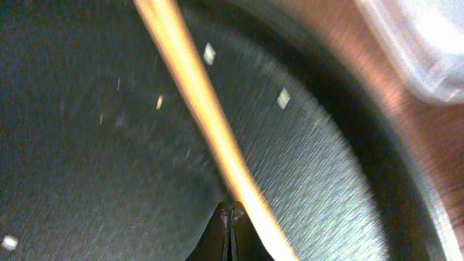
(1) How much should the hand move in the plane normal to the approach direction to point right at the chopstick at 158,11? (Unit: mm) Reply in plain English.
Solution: To center the chopstick at 158,11 on the tool axis, the gripper moves 35 mm to the left and 74 mm up.
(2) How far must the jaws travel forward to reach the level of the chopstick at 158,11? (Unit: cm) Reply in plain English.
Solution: In the pointing direction, the distance still to close between the jaws and the chopstick at 158,11 is 5.5 cm.
